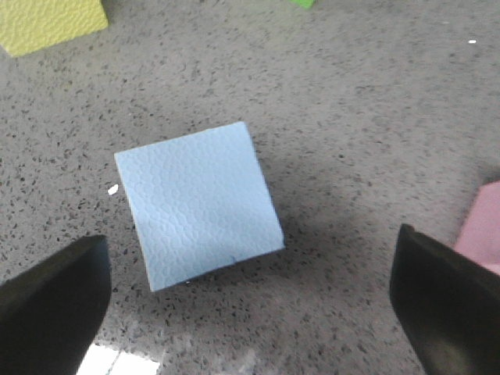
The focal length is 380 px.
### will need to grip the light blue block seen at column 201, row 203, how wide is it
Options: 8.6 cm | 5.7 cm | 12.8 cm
5.7 cm

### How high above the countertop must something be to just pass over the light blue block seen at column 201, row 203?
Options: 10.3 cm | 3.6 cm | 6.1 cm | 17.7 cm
6.1 cm

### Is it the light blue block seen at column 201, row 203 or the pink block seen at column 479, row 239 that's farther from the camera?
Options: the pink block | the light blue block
the pink block

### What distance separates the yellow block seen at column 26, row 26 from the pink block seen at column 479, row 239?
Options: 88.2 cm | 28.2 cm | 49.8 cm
28.2 cm

